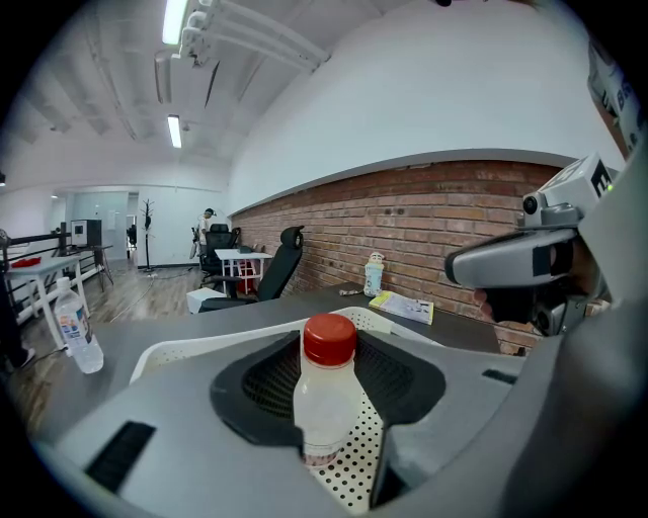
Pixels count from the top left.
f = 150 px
(1) Say which is more distant from the camera: the surface at x=226, y=184 or the surface at x=414, y=311.
Solution: surface at x=226, y=184
(2) Give me the depth of the surface at x=385, y=331. Measure in meters. A rough figure will do. Just the number.
Solution: 0.25
(3) What is the distance between the camera and the surface at x=194, y=257? Measure in meters. A rough figure will do. Just the number.
Solution: 3.38
(4) So how far away from us is the surface at x=400, y=329 in this picture? Measure in meters. A rough figure will do. Just the number.
Solution: 0.23
(5) From where this photo was taken, how far away is the surface at x=462, y=307? Measure in meters. A rough figure will do. Just the number.
Solution: 0.53
(6) camera to the surface at x=444, y=314 distance pls
Measure in meters. A rough figure will do. Just the number.
Solution: 0.56
(7) If you measured straight from the surface at x=400, y=329 to the surface at x=226, y=184 with a ruler, what would you get? Measure in meters. A rough figure will do. Just the number.
Solution: 5.11
